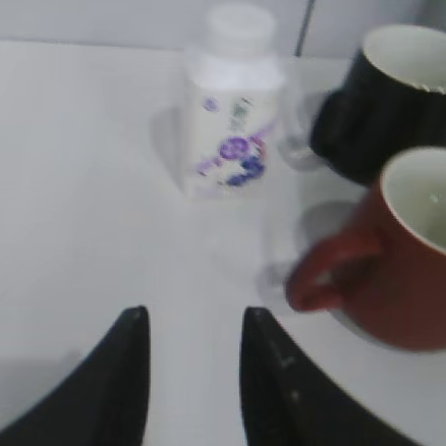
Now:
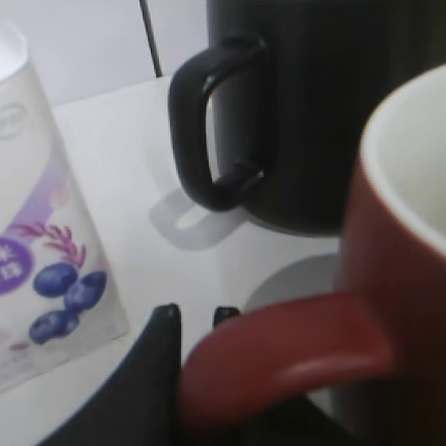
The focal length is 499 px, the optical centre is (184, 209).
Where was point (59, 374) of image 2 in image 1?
[226, 201]
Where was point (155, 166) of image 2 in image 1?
[284, 117]
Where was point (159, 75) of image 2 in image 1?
[298, 55]
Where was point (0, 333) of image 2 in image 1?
[218, 175]
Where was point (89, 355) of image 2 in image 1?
[240, 198]
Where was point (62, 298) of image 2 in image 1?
[247, 170]
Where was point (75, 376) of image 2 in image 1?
[233, 204]
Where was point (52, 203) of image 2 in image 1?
[266, 132]
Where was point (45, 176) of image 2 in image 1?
[269, 122]
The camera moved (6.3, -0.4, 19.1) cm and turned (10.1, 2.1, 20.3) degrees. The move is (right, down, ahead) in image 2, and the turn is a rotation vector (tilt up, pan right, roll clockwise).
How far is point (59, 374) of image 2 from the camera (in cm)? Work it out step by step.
In image 1: (226, 201)
Lens distortion: small
Corrected for the turn = (226, 201) rotated by (-10.1, -2.1, -20.3) degrees = (218, 277)
Disparity in x = 218 - 59 = 159 px
Pixels from centre = 218 - 184 = 34 px
Depth = (focal length * move right - pixels from centre * move ahead) / disparity = (499 * 6.3 - 34 * 19.1) / 159 = (3143.7 - 649.4) / 159 = 2494.3 / 159 = 15.7 cm
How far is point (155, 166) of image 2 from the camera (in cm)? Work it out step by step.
In image 1: (284, 117)
Lens distortion: small
Corrected for the turn = (284, 117) rotated by (-10.1, -2.1, -20.3) degrees = (242, 180)
Disparity in x = 242 - 155 = 87 px
Pixels from centre = 242 - 184 = 58 px
Depth = (focal length * move right - pixels from centre * move ahead) / disparity = (499 * 6.3 - 58 * 19.1) / 87 = (3143.7 - 1107.8) / 87 = 2035.9 / 87 = 23.4 cm
